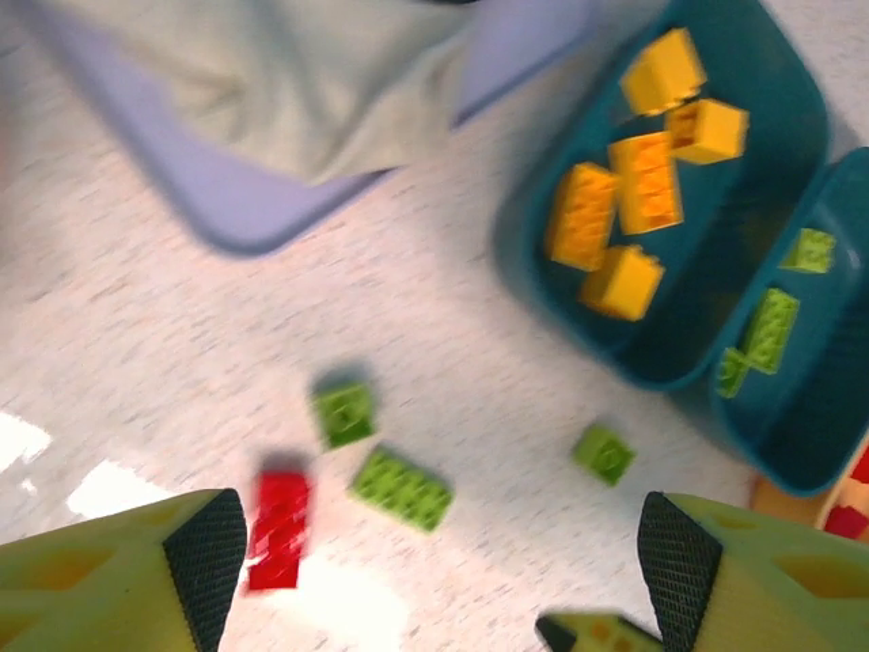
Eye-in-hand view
how wide would u say the yellow brick near (708,129) is
Report lengths in inches. Just the number. Answer: 2.0
To grasp the lego near (619,291), what opening width is needed? Report lengths in inches. Just the number. Answer: 1.6
Between the yellow brick near (708,129) and the lego near (619,291), how far is it? Report lengths in inches. Just the number. Answer: 5.2
